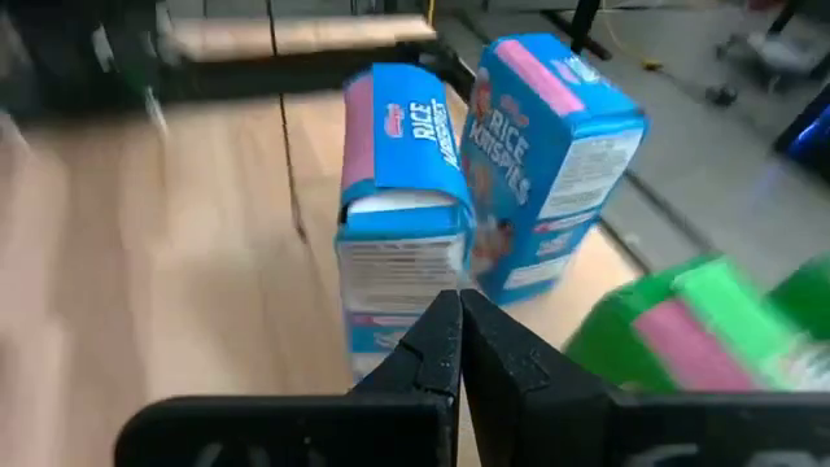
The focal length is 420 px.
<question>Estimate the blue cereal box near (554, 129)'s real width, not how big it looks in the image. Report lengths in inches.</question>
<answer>To fit around the blue cereal box near (554, 129), the fingers should spread 3.1 inches.</answer>
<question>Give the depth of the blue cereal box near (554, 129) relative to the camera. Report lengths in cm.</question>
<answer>The distance from the camera to the blue cereal box near (554, 129) is 16.3 centimetres.</answer>
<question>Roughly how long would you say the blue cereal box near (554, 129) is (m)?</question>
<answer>The longest side of the blue cereal box near (554, 129) is approximately 0.113 metres.</answer>
